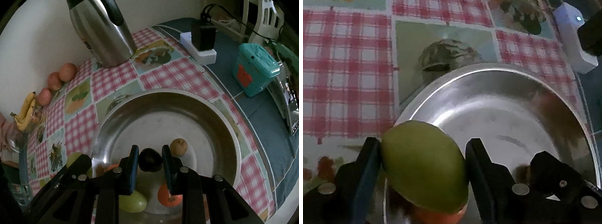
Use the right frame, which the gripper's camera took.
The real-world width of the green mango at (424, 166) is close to 3.7 cm.
